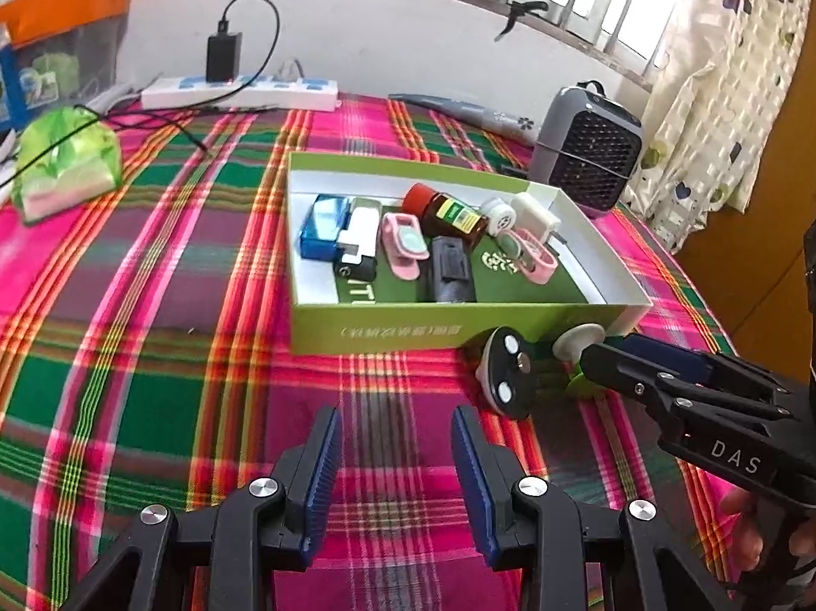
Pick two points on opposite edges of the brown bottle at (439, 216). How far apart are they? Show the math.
Actual span ≈ 5.8 cm
Opposite edges: (403, 200), (482, 236)
Span in pixels = sqrt((482 - 403)^2 + (236 - 200)^2) = 87 px
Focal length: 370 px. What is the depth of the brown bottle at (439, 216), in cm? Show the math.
Distance from the camera = focal length * actual span / span in pixels = 370 * 5.8 / 87 = 24.7 cm
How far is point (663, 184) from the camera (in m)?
0.58
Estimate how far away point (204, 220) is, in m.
0.22
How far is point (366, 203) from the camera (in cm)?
25.0
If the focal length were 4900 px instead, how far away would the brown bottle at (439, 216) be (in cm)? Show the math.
Distance from the camera = focal length * actual span / span in pixels = 4900 * 5.8 / 87 = 326.7 cm
